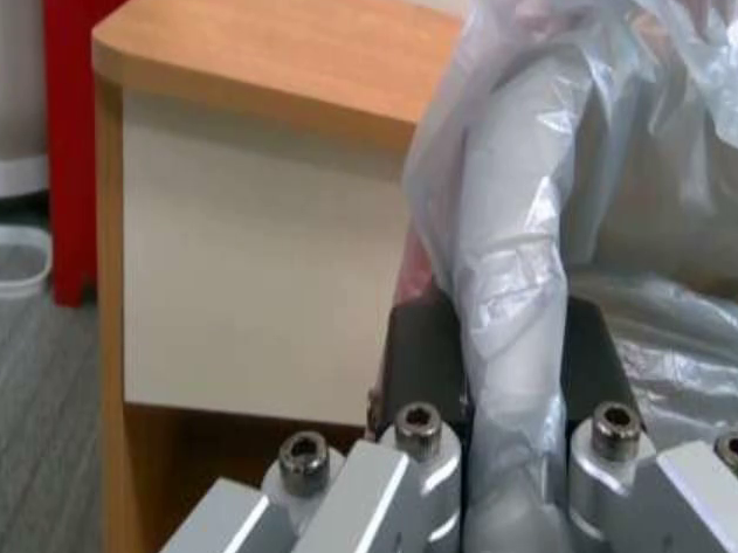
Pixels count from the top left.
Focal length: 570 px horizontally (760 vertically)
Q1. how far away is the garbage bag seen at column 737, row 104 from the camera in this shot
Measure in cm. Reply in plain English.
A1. Relative to the camera, the garbage bag seen at column 737, row 104 sits at a depth of 11 cm.

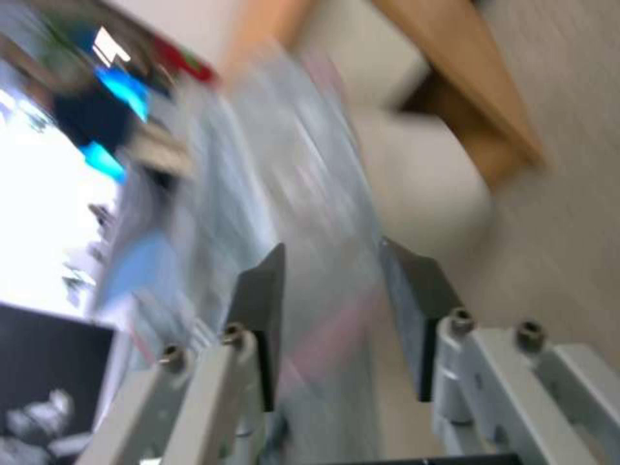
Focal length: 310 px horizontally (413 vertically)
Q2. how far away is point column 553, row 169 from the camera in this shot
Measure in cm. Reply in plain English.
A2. Relative to the camera, point column 553, row 169 sits at a depth of 51 cm.

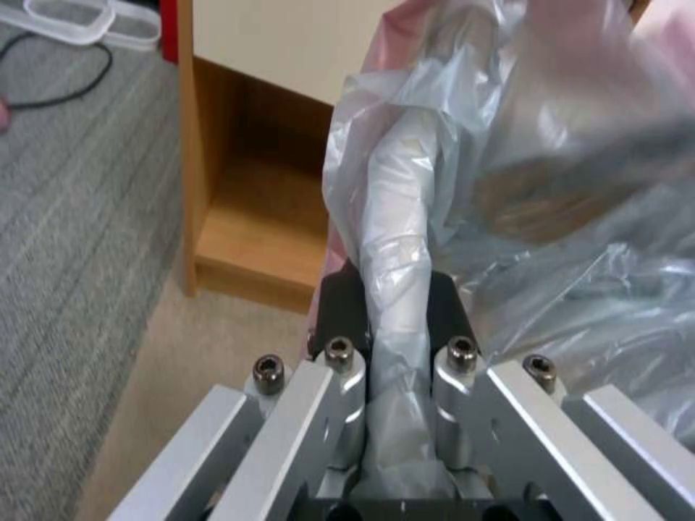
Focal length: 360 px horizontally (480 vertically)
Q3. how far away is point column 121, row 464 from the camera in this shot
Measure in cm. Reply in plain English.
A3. Relative to the camera, point column 121, row 464 sits at a depth of 37 cm.

